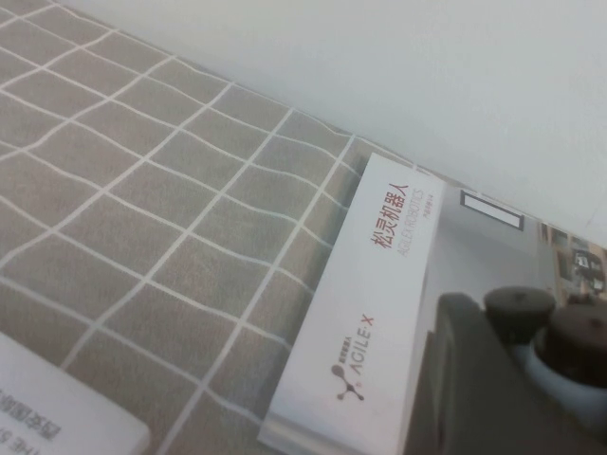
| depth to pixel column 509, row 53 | 353 millimetres |
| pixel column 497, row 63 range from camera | 359 millimetres |
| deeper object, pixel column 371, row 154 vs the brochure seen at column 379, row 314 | pixel column 371, row 154 |
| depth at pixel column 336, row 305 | 267 millimetres |
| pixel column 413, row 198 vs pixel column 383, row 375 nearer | pixel column 383, row 375 |
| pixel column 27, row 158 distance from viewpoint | 287 millimetres |
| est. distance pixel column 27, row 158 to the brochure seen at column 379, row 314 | 189 millimetres |
